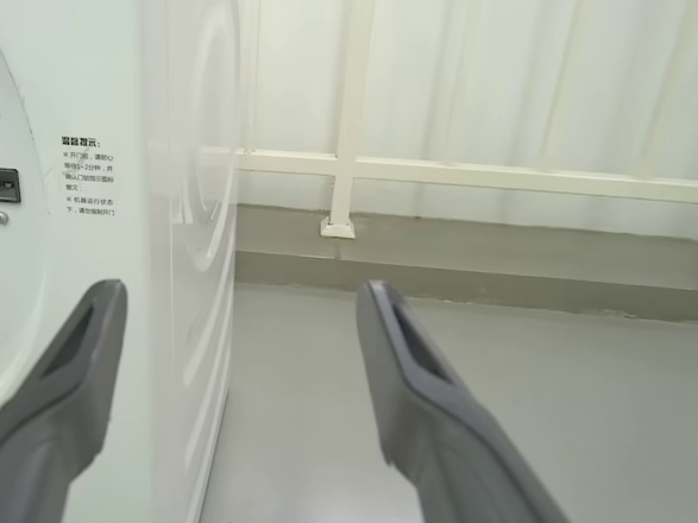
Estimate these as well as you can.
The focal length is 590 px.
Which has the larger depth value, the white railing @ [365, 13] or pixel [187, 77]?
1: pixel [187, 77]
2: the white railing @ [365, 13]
2: the white railing @ [365, 13]
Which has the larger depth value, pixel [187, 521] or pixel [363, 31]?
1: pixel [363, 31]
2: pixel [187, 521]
1: pixel [363, 31]
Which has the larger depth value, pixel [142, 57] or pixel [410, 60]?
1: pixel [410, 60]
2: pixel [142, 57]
1: pixel [410, 60]
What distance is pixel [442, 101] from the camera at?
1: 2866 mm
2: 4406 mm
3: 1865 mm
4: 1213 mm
4: 1213 mm
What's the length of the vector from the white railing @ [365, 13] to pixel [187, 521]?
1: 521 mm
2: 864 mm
2: 864 mm
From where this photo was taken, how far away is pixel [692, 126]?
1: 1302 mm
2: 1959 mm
1: 1302 mm
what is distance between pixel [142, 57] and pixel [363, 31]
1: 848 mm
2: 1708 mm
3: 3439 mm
1: 848 mm
